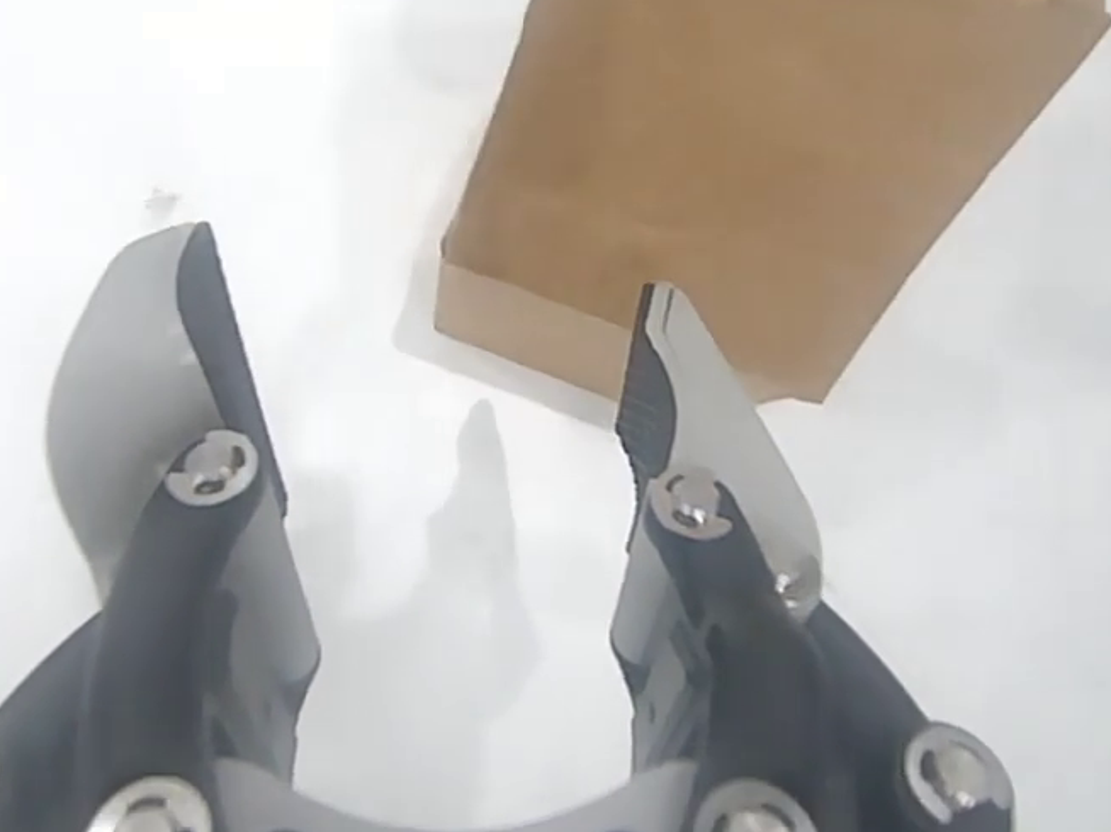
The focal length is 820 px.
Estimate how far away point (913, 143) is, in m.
0.130
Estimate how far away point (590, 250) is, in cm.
15.7
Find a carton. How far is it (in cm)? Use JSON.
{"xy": [787, 90], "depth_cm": 13.0}
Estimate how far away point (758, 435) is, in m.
0.102
